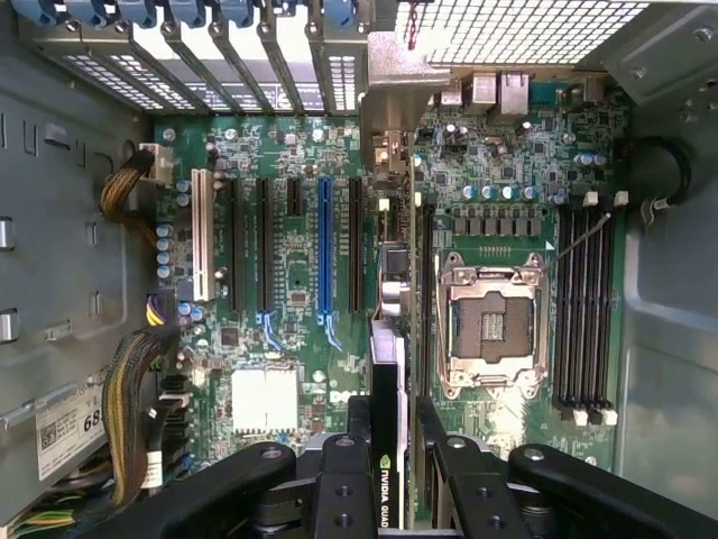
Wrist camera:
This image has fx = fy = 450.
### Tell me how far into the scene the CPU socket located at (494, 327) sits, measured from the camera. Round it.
30 centimetres

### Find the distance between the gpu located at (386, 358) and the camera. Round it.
14 centimetres

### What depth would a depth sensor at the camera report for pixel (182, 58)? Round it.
20 centimetres

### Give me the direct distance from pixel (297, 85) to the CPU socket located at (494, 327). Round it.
20 centimetres

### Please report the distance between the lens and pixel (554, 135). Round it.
30 centimetres

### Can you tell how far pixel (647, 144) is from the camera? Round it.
28 centimetres

